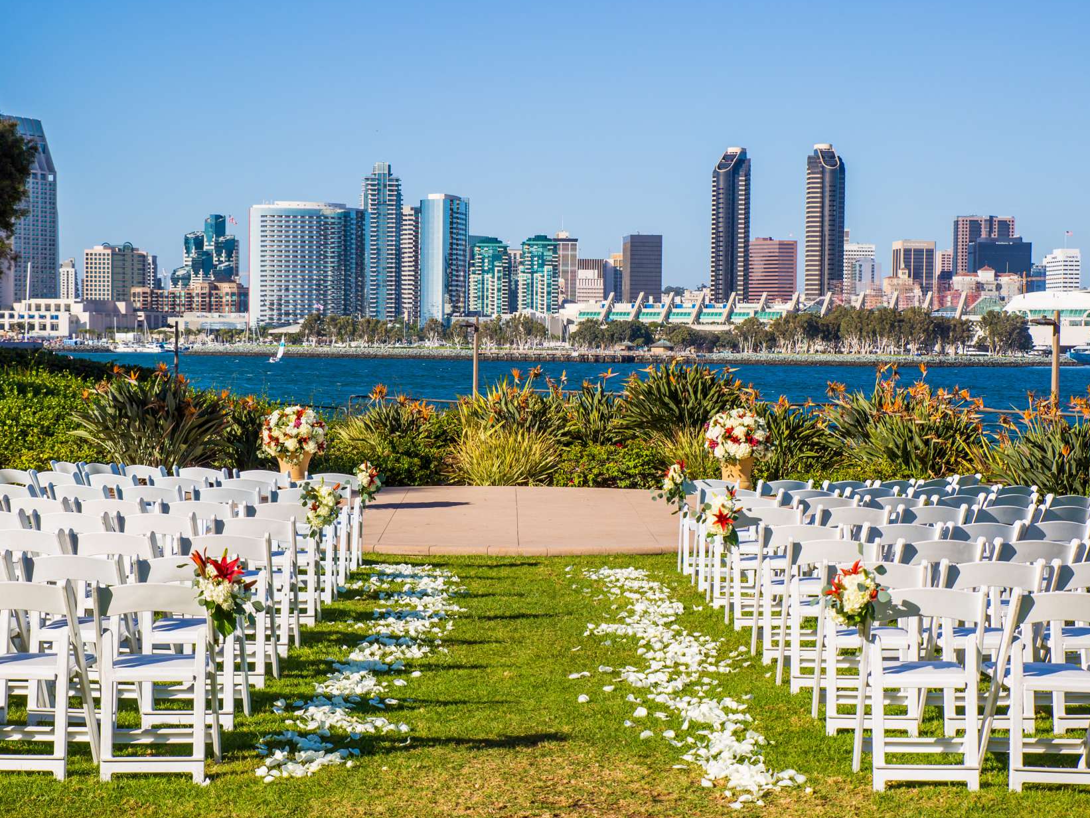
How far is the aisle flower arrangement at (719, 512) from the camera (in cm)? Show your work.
Edge pixels: (727, 487), (727, 544)
Physical span ≈ 40.0 cm
Apparent span = 544 - 487 = 57 px
Focal length ≈ 1340 px
Distance from the camera = focal length · physical span / apparent span = 1340 · 40.0 / 57 = 940.4 cm
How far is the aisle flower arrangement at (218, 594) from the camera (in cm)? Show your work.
Edge pixels: (192, 552), (236, 628)
Physical span ≈ 39.7 cm
Apparent span = √((236 - 192)² + (628 - 552)²) = 88 px
Distance from the camera = focal length · physical span / apparent span = 1340 · 39.7 / 88 = 604.5 cm
